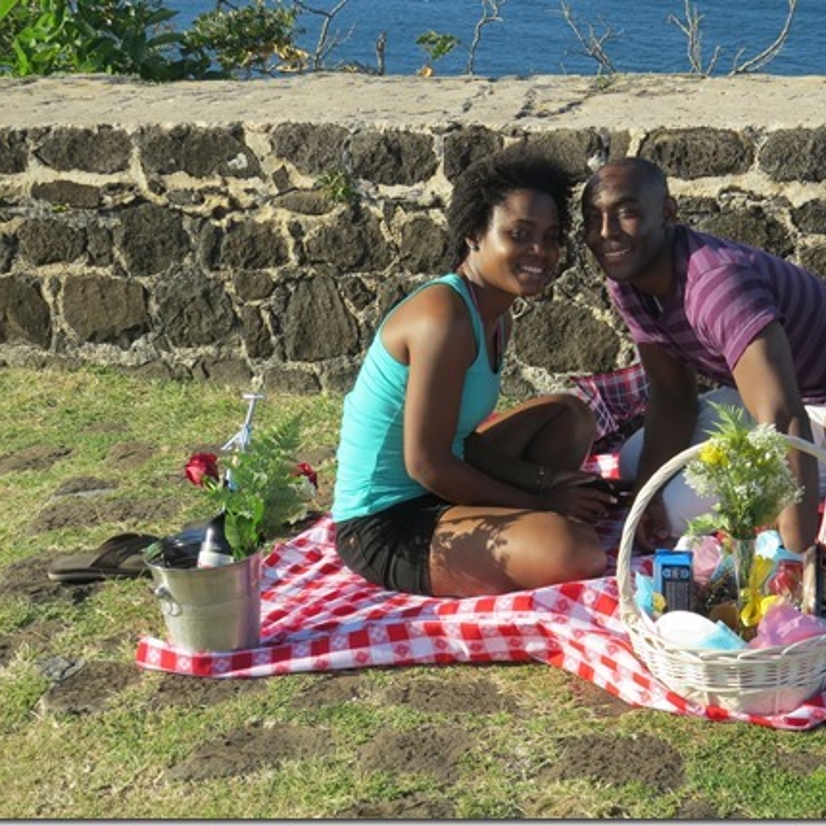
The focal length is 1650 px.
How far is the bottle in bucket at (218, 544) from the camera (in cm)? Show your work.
Opposite edges: (219, 513), (219, 567)
Physical size ≈ 12.9 cm
Size in the image = 567 − 513 = 54 px
Depth = focal length × physical size ÷ size in the image = 1650 × 12.9 ÷ 54 = 394.2 cm
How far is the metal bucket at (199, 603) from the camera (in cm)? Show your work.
Opposite edges: (153, 592), (260, 592)
Physical size ≈ 26.0 cm
Size in the image = 260 − 153 = 107 px
Depth = focal length × physical size ÷ size in the image = 1650 × 26.0 ÷ 107 = 400.9 cm
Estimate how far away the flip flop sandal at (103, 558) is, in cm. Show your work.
Opposite edges: (47, 572), (146, 563)
Physical size ≈ 27.7 cm
Size in the image = √((146 − 47)² + (572 − 563)²) = 99 px
Depth = focal length × physical size ÷ size in the image = 1650 × 27.7 ÷ 99 = 461.7 cm
